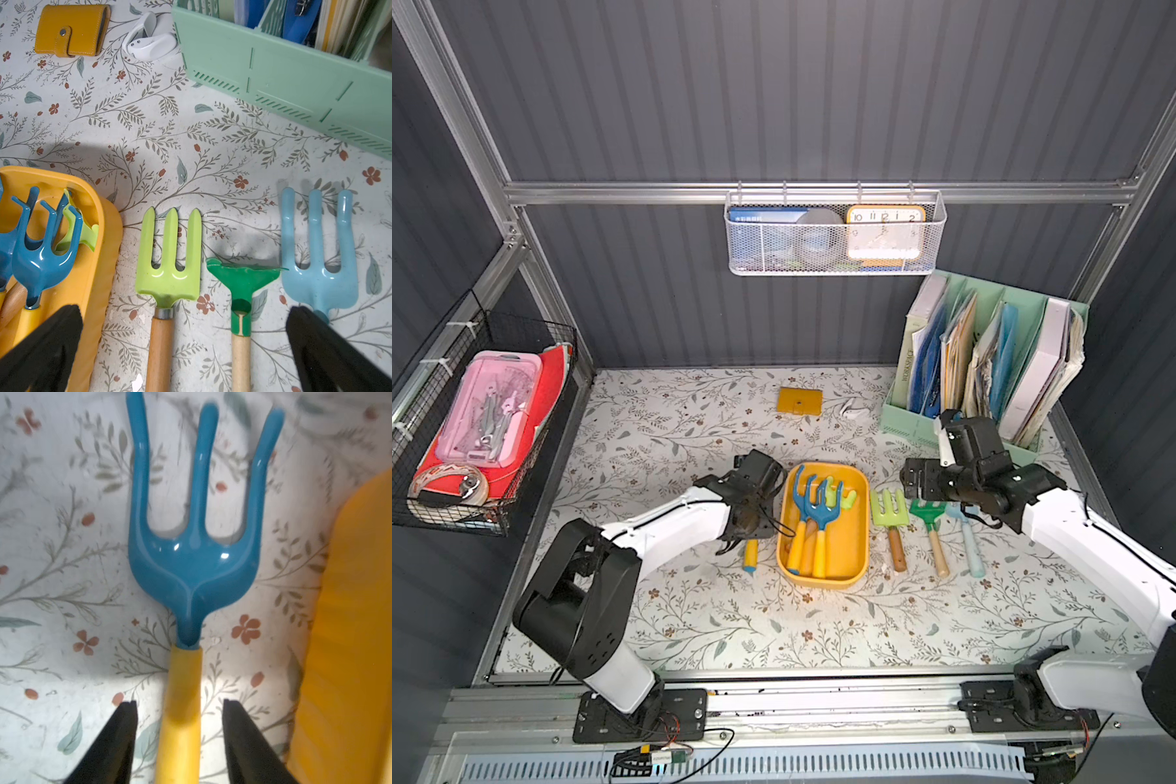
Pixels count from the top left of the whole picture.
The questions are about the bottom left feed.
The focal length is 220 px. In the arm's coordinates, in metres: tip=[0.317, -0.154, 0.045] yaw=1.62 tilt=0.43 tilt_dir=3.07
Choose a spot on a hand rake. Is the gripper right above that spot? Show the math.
Hand rake: pixel (194, 562)
Going straight down, the gripper lands at: (175, 693)
Gap right in the picture ≈ 0.011 m
Gap up in the picture ≈ 0.063 m
Picture right, in the arm's axes = (cos(yaw), sin(yaw)) = (cos(1.62), sin(1.62)) = (-0.049, 0.999)
Picture up, in the arm's axes = (-sin(yaw), cos(yaw)) = (-0.999, -0.049)
Move = gap right · picture right + gap up · picture up = 0.011 · (-0.049, 0.999) + 0.063 · (-0.999, -0.049) = (-0.063, 0.008) m
Target = tip + move = (0.317, -0.154) + (-0.063, 0.008) = (0.254, -0.146) m
Distance to move = √((-0.063)² + 0.008²) = 0.064 m
Lined up (within 0.02 m)? 0.064 ≥ 0.02, so no
